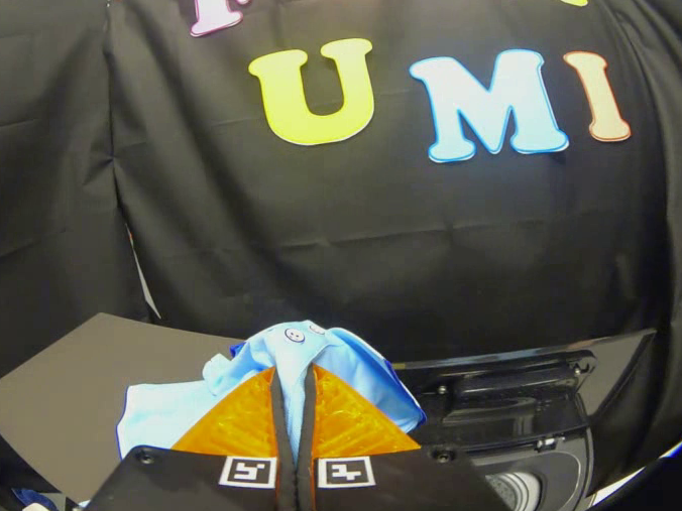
### Let me know the depth of the spot at x=302, y=79. I need it in mm.
around 733 millimeters

### What's the range from the camera to the dark flat board at x=80, y=395 in mm?
around 239 millimeters

### What's the camera depth reading for the black booth wall at x=352, y=234 in mm?
around 839 millimeters

### 1600 millimeters — is the spot at x=371, y=151 closer than that to the camera? Reply YES or NO.
YES

### Is the distance from the camera to the spot at x=277, y=401 greater than the distance to the spot at x=222, y=64? Reply YES or NO.
NO

### I'm checking: the spot at x=51, y=229 further than 1000 millimeters from the camera? Reply YES or NO.
NO

### Can you tell how far the spot at x=67, y=111 is from the camera in mm?
around 576 millimeters

### If I'm looking through this camera, how far away is the spot at x=504, y=207 in mm?
around 735 millimeters

